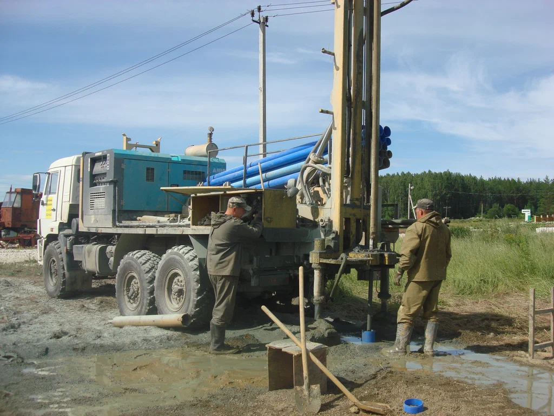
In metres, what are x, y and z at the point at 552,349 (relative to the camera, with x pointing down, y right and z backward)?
(1.63, 3.19, -5.99)

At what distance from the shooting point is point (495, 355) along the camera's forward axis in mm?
6281

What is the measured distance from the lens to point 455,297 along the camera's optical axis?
10.2 meters

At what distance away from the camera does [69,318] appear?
27.7 ft

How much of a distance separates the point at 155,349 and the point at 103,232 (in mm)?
3785

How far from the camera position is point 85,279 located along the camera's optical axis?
36.6 feet

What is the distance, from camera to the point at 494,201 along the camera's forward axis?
7544cm

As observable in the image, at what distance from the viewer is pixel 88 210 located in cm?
1027

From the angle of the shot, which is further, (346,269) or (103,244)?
(103,244)

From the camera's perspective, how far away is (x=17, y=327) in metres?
7.45

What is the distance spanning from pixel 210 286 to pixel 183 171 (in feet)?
12.6

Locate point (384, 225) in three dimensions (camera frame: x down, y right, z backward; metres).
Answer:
(0.25, 1.56, -7.50)

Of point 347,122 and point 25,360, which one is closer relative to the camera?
point 25,360

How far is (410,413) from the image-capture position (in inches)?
163

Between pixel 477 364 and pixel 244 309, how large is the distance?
3.78 meters

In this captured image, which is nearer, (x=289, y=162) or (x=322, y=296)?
(x=322, y=296)

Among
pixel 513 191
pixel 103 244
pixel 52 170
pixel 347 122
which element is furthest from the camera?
pixel 513 191

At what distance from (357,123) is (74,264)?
23.0 ft

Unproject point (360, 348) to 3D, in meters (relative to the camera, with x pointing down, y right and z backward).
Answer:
(1.73, 1.03, -6.41)

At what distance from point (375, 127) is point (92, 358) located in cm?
452

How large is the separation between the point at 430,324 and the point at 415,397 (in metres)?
1.75

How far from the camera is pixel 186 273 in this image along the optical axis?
730 centimetres

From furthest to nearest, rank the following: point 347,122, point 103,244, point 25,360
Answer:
1. point 103,244
2. point 347,122
3. point 25,360
